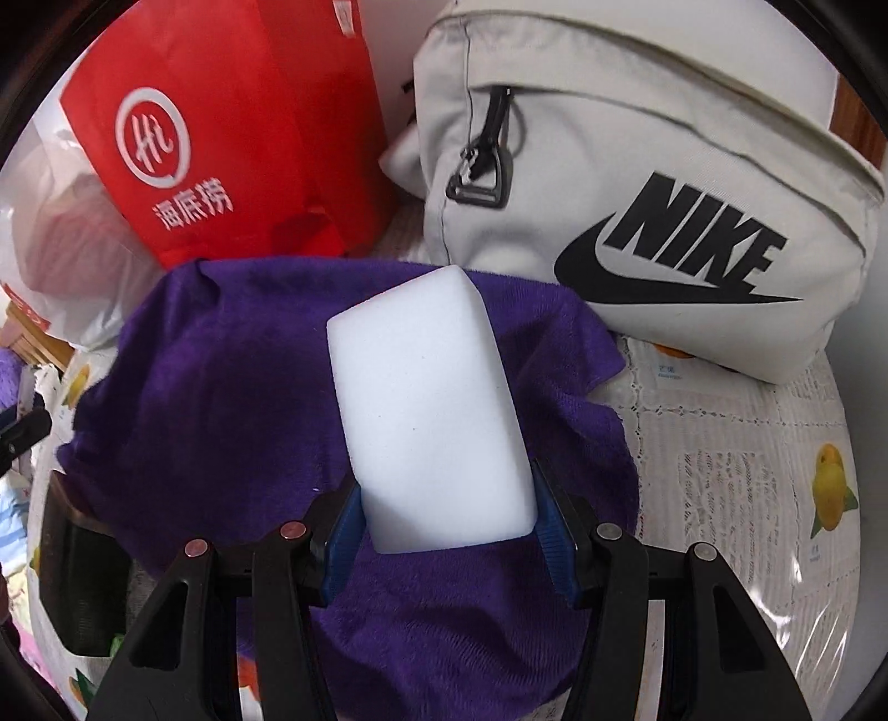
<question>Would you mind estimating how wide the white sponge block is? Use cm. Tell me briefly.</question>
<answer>Best guess: 5.2cm.</answer>
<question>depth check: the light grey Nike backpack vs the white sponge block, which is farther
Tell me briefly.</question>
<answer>Looks like the light grey Nike backpack.</answer>
